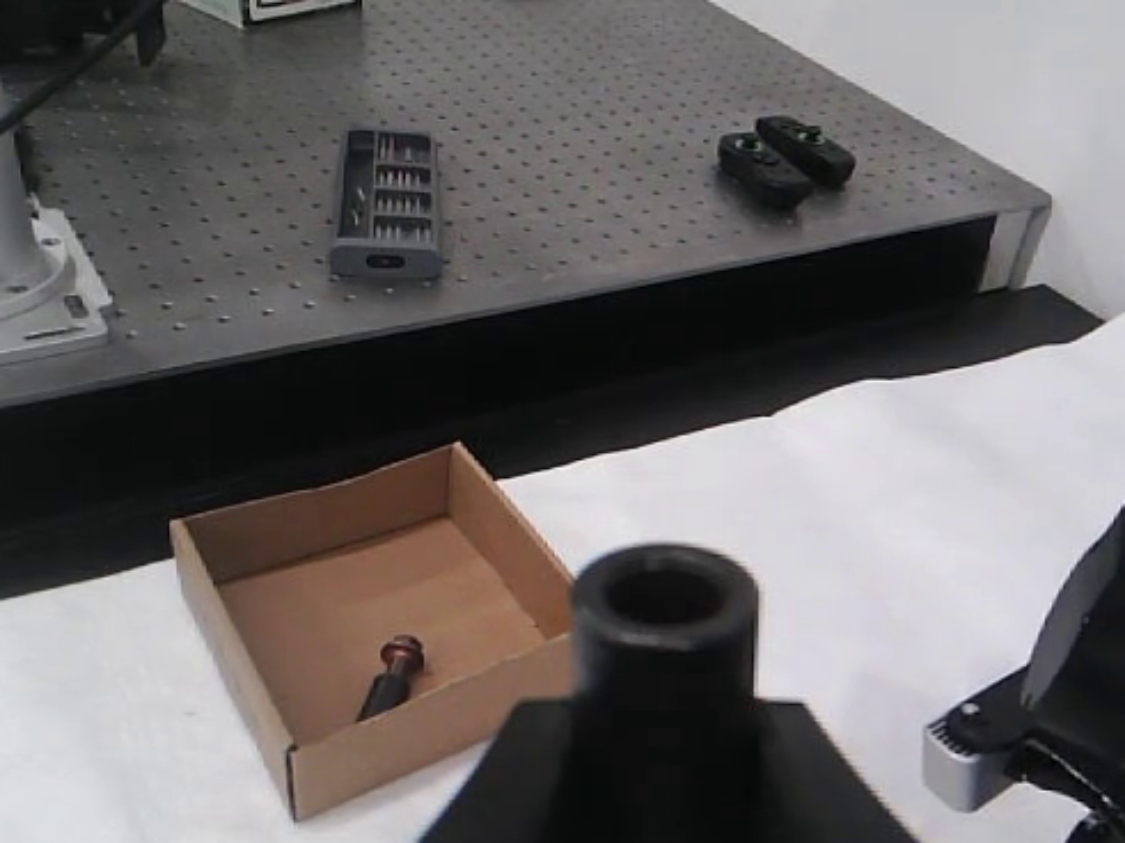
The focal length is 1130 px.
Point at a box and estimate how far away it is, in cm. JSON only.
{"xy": [299, 582], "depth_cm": 57.2}
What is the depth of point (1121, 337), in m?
0.869
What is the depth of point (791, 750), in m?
0.102
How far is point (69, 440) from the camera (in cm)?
59.7
